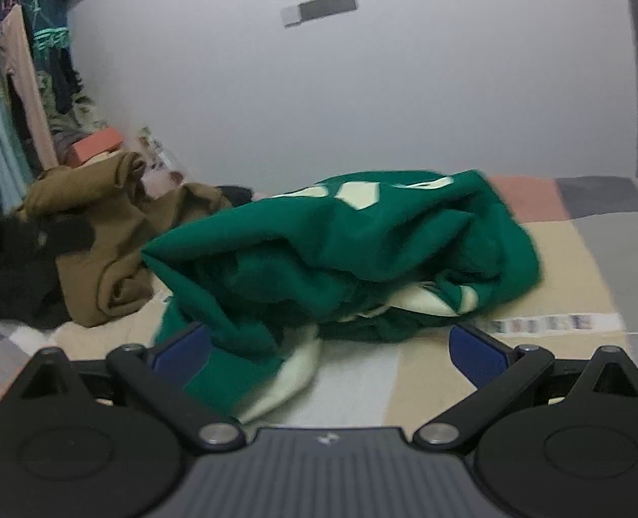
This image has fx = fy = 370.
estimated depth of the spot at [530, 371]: 8 cm
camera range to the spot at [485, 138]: 143 cm
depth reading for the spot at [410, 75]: 140 cm
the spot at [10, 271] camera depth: 55 cm
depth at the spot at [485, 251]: 34 cm
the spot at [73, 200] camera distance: 58 cm
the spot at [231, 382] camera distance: 29 cm
